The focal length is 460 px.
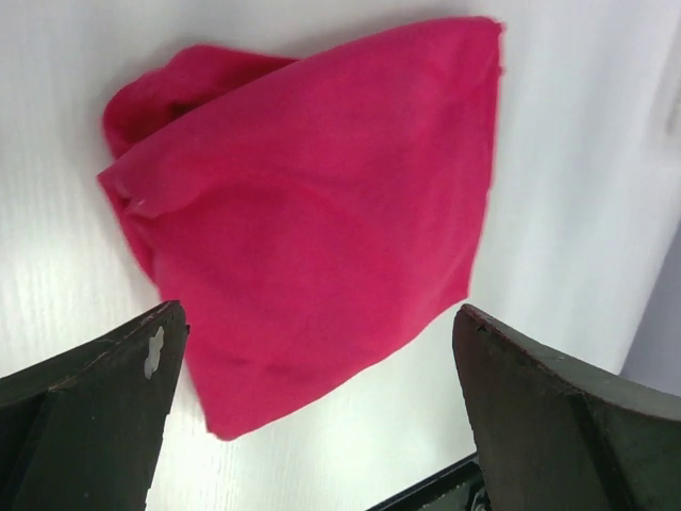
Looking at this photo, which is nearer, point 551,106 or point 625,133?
point 551,106

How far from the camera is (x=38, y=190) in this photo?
18.6 centimetres

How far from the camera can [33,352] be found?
8.16 inches

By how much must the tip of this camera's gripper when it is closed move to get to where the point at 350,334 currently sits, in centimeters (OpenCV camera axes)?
(1.4, 2.9, 13.5)

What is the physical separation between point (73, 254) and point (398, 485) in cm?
38.2

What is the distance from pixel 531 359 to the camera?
3.86 inches

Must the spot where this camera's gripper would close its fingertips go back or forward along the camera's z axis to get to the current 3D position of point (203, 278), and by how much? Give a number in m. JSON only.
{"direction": "forward", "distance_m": 0.069}

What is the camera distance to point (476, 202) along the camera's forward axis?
0.323 metres

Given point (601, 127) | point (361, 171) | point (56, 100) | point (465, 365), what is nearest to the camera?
point (465, 365)

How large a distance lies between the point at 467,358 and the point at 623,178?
46.4cm

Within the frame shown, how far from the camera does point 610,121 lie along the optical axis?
44.6cm

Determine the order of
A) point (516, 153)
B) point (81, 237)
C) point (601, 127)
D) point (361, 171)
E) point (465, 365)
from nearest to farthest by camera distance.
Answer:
point (465, 365) < point (81, 237) < point (361, 171) < point (516, 153) < point (601, 127)

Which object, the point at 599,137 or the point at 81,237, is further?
the point at 599,137

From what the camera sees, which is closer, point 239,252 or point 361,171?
point 239,252

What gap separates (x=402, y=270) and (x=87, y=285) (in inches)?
7.15

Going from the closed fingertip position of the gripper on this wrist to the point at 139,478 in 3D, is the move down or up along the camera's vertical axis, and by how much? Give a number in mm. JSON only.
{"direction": "down", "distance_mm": 36}

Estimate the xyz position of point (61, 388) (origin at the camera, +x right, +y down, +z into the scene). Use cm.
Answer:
(-4.9, 2.3, 7.8)

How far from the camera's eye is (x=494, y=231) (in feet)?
1.296

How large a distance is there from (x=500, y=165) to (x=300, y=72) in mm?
209

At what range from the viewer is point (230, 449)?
0.303 meters

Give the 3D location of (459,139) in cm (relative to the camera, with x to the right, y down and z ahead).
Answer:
(7.5, -7.3, 29.5)

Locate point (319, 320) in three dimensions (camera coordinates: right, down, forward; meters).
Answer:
(-0.012, 0.038, 0.269)

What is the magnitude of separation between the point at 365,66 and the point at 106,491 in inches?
8.35

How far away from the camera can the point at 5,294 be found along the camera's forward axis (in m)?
0.192

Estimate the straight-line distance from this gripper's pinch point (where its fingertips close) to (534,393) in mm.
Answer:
73

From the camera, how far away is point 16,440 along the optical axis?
6.5 cm

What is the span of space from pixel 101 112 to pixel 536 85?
0.312 metres
